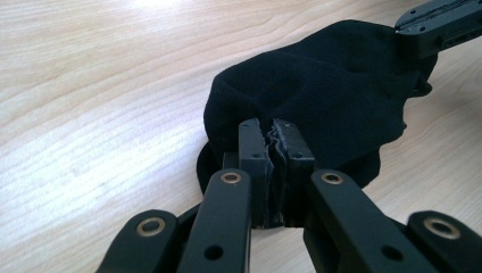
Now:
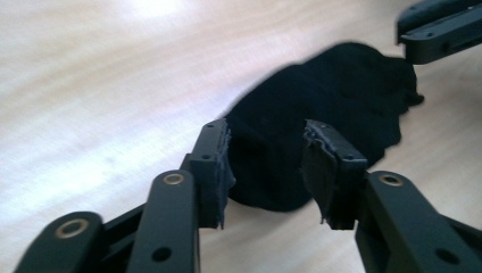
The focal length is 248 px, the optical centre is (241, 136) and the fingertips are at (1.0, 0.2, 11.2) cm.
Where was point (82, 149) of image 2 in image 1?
[75, 173]
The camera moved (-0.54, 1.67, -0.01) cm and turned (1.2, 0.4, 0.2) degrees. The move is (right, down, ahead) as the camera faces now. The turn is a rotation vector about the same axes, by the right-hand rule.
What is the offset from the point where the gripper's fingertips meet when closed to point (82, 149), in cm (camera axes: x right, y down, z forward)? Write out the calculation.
Match in image 1: (75, 173)
Lens distortion: small
With the camera's turn undone = (75, 173) rotated by (-1.2, -0.4, -0.2) degrees = (72, 179)
Shift in y = 179 - 149 = 30 px
Pixels from centre = 179 - 136 = 43 px
Depth = (focal length * move down - pixels from centre * move ahead) / shift = (248 * 1.67 - 43 * (-0.01)) / 30 = (414.16 - (-0.43)) / 30 = 414.59 / 30 = 13.8 cm
Right of the camera = (x - centre x) * depth / focal length = (82 - 241) * 13.8 / 248 = -8.8 cm
Down from the camera = (y - centre y) * depth / focal length = (149 - 136) * 13.8 / 248 = 0.7 cm
From the fingertips = (right, down, depth) - fingertips = (-8.8, 0.7, 13.8) - (1.0, 0.2, 11.2) = (-9.8, 0.5, 2.6) cm
If I closed now, would that point be between the fingertips? no
